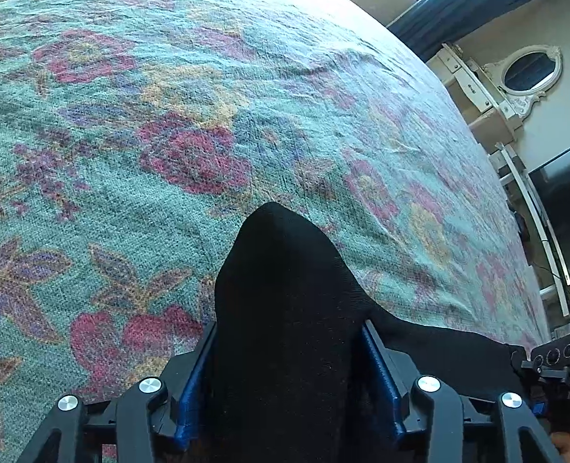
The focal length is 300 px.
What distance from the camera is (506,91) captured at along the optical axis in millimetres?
1901

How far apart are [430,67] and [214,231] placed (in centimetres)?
303.3

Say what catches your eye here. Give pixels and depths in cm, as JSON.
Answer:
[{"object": "bed", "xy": [94, 146], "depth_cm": 12.2}]

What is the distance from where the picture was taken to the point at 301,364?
0.088 meters

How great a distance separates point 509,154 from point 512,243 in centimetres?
162.0

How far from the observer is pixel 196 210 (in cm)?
14.1

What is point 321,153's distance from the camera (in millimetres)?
226

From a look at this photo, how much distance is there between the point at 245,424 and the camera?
8.0cm

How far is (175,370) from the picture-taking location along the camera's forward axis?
3.23 inches

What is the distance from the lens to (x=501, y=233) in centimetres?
56.4

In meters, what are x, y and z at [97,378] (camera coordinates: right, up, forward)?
(-0.068, -0.052, 0.083)

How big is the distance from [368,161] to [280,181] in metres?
0.127

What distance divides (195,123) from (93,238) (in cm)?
9.5

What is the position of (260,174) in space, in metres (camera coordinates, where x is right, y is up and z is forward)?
(-0.015, 0.034, 0.178)

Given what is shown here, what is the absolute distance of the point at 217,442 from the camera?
80 mm

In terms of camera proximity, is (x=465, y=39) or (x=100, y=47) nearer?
(x=100, y=47)

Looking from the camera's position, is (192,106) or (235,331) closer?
(235,331)

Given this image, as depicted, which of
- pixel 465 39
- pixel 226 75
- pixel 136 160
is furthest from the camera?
pixel 465 39
